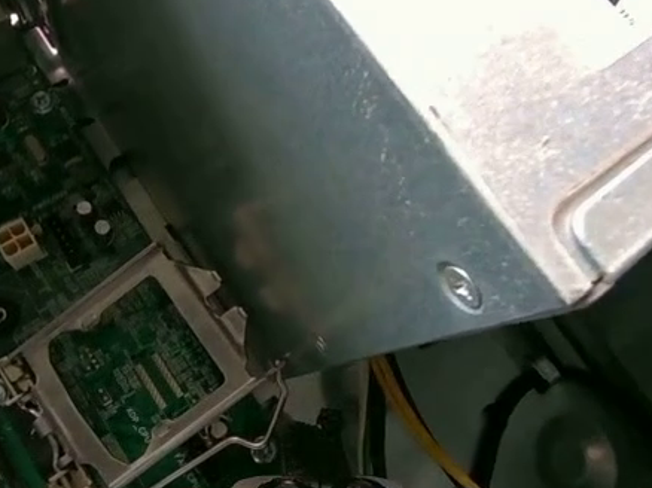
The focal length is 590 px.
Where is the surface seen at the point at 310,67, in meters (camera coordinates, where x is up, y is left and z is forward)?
(0.020, 0.002, 0.067)

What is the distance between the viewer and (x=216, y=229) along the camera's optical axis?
0.148 meters

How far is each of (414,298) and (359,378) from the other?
114mm

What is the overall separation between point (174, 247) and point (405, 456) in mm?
104

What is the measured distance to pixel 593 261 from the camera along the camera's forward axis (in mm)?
55

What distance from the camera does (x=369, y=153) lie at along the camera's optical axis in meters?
0.067

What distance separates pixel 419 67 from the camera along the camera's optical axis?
57mm

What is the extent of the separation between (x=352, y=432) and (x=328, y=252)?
0.118 m

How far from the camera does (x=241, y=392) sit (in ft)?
0.520

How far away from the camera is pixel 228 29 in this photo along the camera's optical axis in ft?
0.259

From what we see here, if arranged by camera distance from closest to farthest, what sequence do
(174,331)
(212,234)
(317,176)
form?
(317,176) < (212,234) < (174,331)

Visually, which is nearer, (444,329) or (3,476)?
(444,329)

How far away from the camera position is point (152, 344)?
0.180 meters

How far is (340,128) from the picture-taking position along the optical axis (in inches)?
2.71

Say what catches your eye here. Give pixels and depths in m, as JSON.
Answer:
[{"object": "grey power-supply box", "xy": [401, 67], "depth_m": 0.056}]

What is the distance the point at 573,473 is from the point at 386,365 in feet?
0.302

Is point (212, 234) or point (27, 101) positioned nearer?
point (212, 234)

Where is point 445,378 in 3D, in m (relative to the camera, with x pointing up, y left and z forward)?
(-0.047, -0.042, 0.213)
